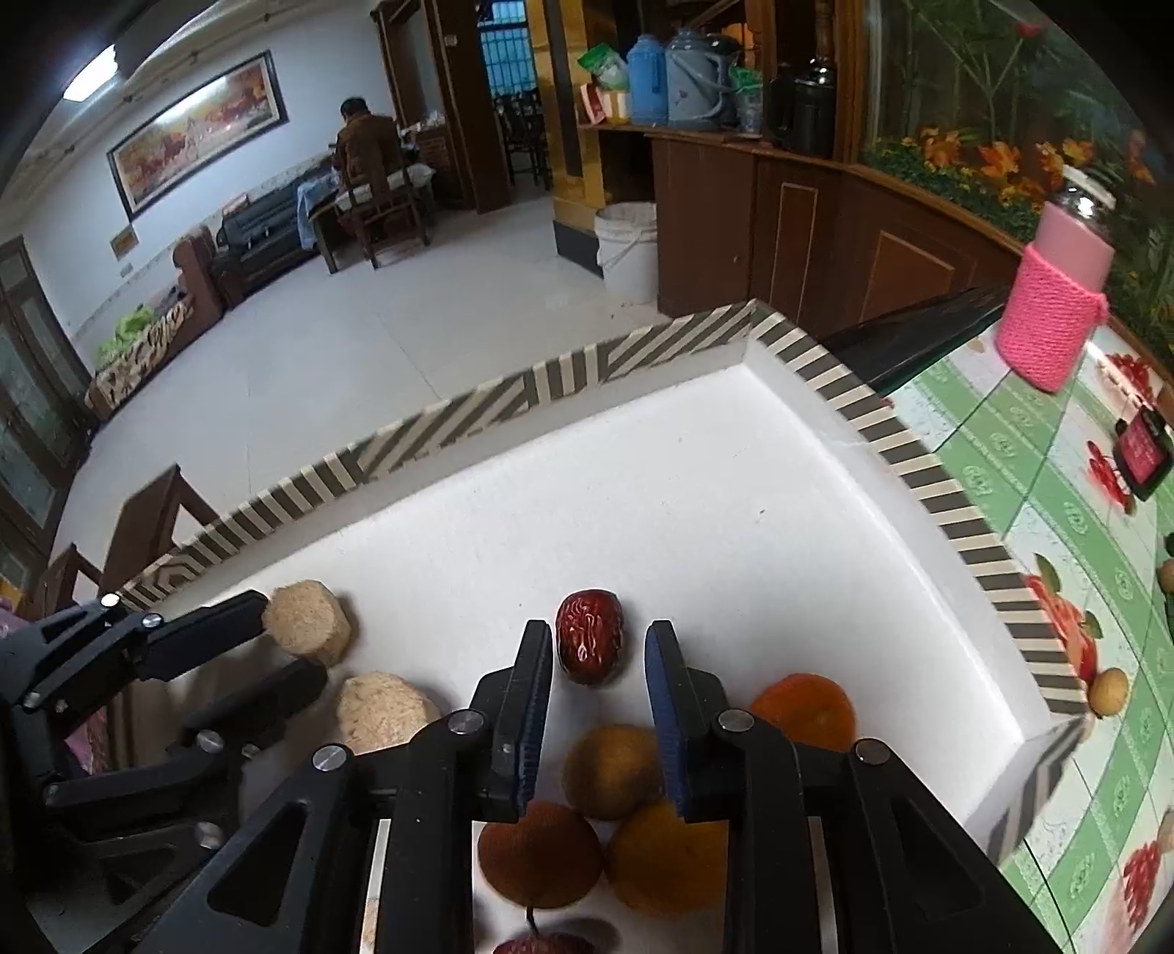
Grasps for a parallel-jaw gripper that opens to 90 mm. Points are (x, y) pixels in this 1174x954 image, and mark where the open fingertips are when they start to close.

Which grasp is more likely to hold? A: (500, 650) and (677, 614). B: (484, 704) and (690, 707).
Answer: A

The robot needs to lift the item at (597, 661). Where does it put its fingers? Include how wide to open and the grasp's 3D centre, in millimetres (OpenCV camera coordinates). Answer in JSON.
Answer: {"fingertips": [[520, 643], [653, 639]], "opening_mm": 40, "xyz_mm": [-1, 36, 133]}

